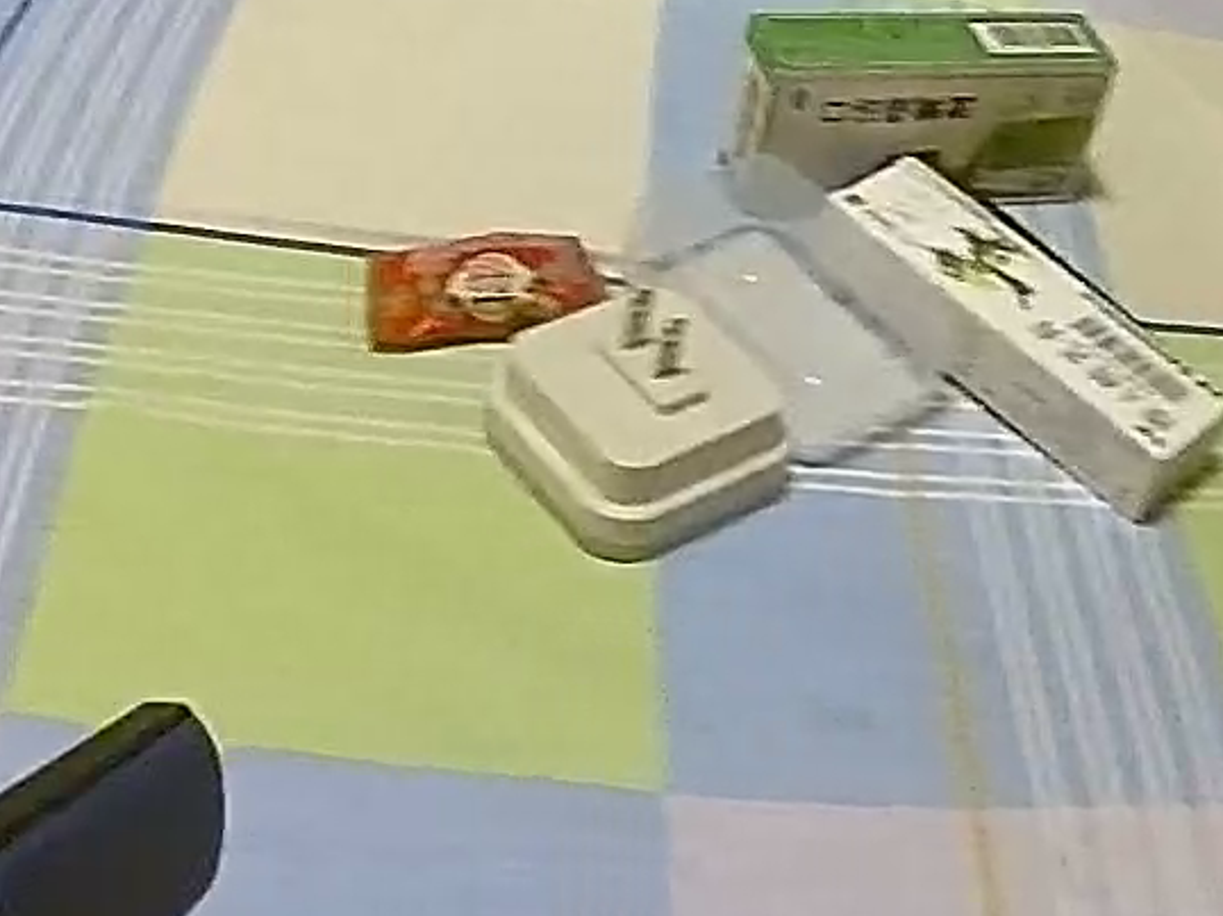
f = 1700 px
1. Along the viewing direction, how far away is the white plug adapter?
16.3 in
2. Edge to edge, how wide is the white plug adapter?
2.7 in
